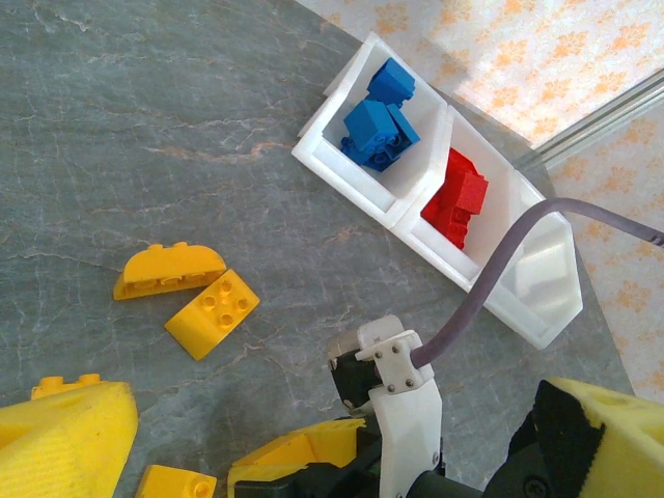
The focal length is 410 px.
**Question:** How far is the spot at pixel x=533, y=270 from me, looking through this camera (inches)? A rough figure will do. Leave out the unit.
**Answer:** 21

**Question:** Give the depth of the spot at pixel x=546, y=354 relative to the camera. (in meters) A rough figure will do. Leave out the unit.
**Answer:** 0.52

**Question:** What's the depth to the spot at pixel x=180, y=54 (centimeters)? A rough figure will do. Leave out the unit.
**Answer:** 37

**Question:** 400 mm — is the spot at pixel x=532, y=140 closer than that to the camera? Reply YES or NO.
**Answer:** NO

